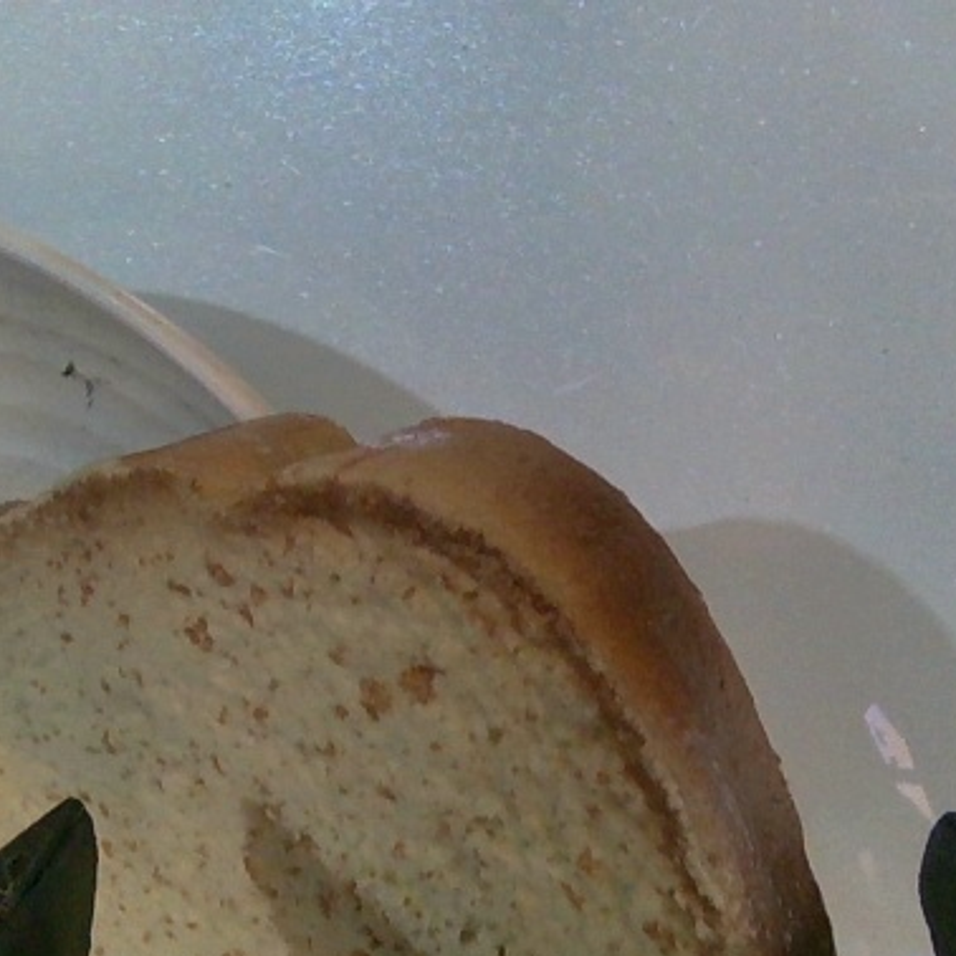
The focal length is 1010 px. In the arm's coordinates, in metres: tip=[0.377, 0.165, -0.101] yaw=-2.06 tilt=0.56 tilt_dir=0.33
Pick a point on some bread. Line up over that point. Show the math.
Bread: at (373, 808)
Where the gripper would land: (503, 844)
Error right in the image ≈ -0.013 m
Error up in the image ≈ 0.003 m
Image right, in the arm's axes = (cos(yaw), sin(yaw)) = (cos(-2.06), sin(-2.06)) = (-0.470, -0.883)
Image up, in the arm's axes = (-sin(yaw), cos(yaw)) = (0.883, -0.470)
Move = error right × image right + error up × image up = -0.013 × (-0.470, -0.883) + 0.003 × (0.883, -0.470) = (0.009, 0.010) m
New position = tip + move = (0.377, 0.165) + (0.009, 0.010) = (0.386, 0.175) m
Length of the move = √(0.009² + 0.010²) = 0.013 m
Lined up to begin with (within 0.02 m)? 0.013 < 0.02, so yes
